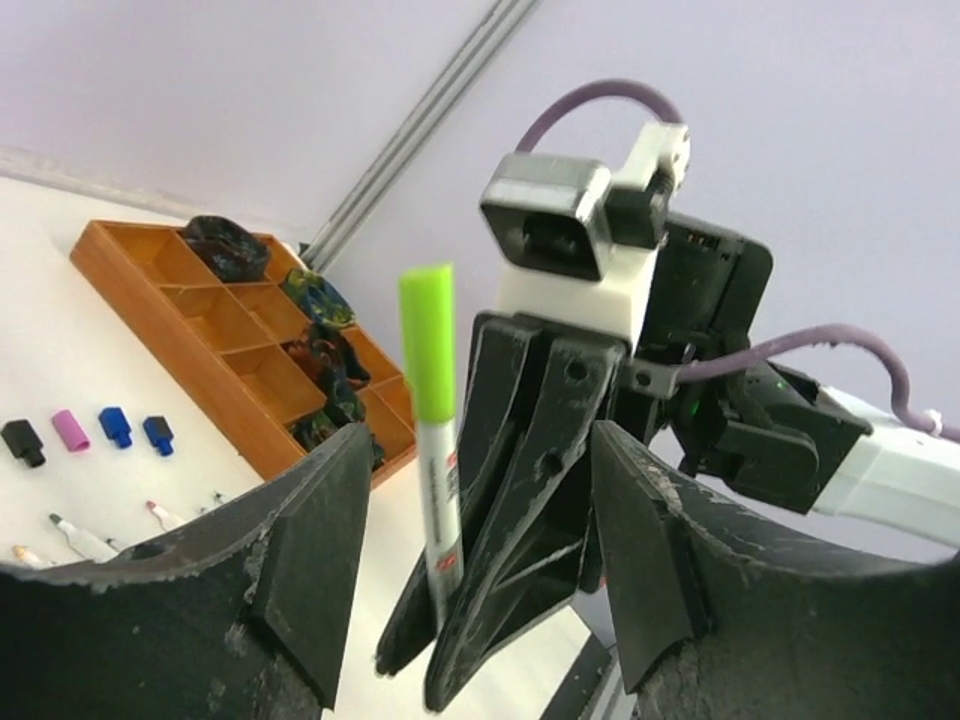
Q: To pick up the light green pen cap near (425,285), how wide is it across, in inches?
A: My estimate is 0.5 in.
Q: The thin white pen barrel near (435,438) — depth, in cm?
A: About 15.1 cm.
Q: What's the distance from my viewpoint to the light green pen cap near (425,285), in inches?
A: 5.0 in, roughly.
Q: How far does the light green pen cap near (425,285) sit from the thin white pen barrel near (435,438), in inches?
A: I'd say 1.7 in.
